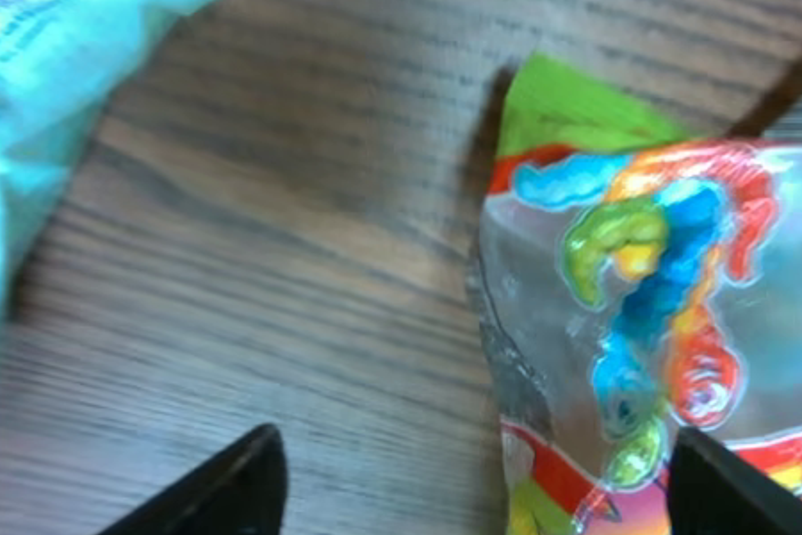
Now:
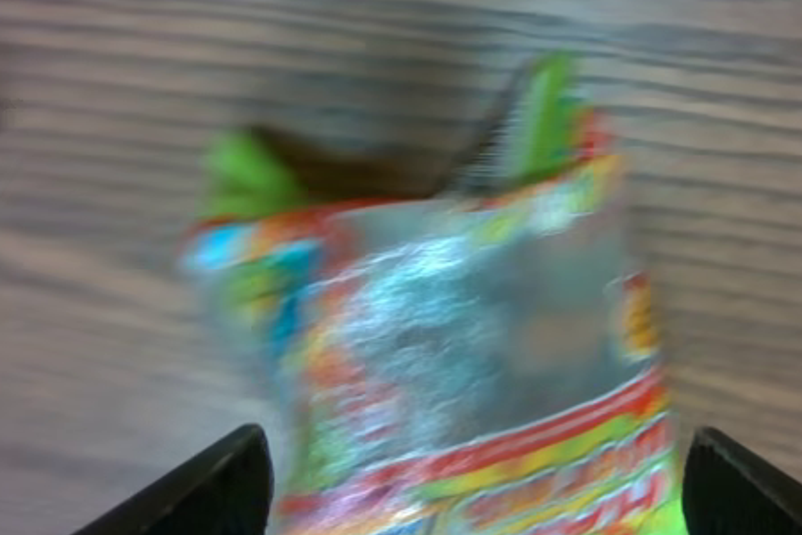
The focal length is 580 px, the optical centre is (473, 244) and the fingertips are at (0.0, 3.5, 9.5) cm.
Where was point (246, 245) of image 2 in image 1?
[607, 180]
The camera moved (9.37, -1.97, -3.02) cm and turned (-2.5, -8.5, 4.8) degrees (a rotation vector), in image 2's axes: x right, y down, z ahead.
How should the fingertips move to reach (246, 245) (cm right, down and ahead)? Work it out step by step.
Same point in image 1: (607, 180)
Lens distortion: small
Without the rotation = (607, 180) rotated by (2.5, 8.5, -4.8) degrees = (695, 135)
Disparity in x = 695 - 246 = 449 px
Pixels from centre = 695 - 473 = 222 px
Depth = (focal length * move right - pixels from centre * move ahead) / disparity = (580 * 9.37 - 222 * (-3.02)) / 449 = (5434.6 - (-670.44)) / 449 = 6105.04 / 449 = 13.6 cm
Right of the camera = (x - centre x) * depth / focal length = (246 - 473) * 13.6 / 580 = -5.3 cm
Down from the camera = (y - centre y) * depth / focal length = (245 - 244) * 13.6 / 580 = 0.0 cm
Offset = (right, down, depth) - fingertips = (-5.3, 0.0, 13.6) - (0.0, 3.5, 9.5) = (-5.3, -3.5, 4.1) cm
Between the fingers? no
